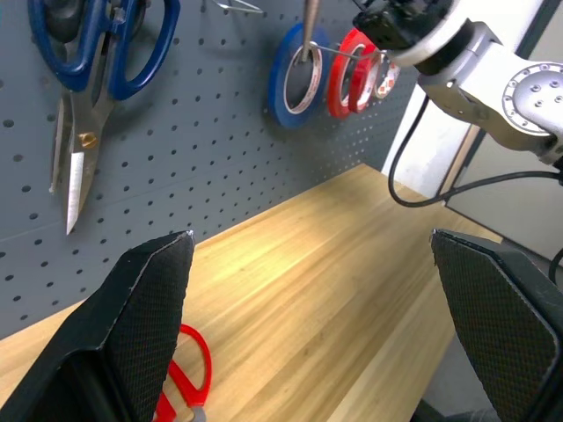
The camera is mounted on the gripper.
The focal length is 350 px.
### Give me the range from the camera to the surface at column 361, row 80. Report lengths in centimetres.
43.6

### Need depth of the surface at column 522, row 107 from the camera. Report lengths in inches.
10.0

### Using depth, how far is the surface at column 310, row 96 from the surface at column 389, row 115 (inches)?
12.8

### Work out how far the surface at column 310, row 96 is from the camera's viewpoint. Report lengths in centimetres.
42.3

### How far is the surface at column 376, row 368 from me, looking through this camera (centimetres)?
34.3

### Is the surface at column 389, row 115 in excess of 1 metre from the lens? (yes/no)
no

